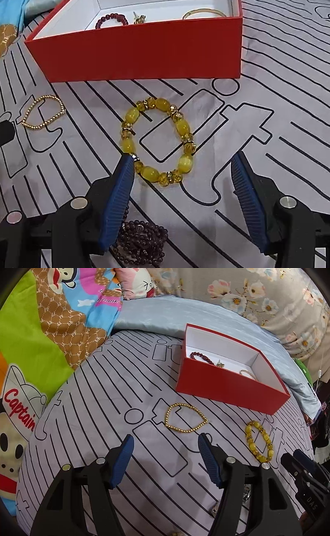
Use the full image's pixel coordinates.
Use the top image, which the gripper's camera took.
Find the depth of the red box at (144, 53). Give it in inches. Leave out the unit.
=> 7.7
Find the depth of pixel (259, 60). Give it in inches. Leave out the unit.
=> 8.2
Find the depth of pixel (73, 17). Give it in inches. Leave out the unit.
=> 11.1
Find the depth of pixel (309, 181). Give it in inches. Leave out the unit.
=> 5.5
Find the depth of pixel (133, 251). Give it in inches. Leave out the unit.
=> 5.4
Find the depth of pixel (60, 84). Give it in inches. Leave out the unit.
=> 9.9
